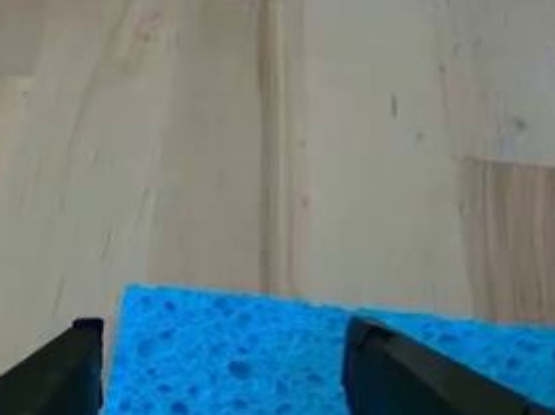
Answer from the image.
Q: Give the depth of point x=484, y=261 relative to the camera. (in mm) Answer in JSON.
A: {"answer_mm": 186}
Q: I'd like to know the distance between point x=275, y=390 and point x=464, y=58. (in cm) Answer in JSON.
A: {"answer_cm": 14.0}
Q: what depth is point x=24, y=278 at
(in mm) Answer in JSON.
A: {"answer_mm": 159}
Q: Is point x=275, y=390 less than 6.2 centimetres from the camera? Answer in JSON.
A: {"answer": false}
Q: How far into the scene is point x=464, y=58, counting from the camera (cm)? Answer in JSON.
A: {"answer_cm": 23.0}
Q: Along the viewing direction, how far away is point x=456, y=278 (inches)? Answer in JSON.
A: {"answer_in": 7.1}
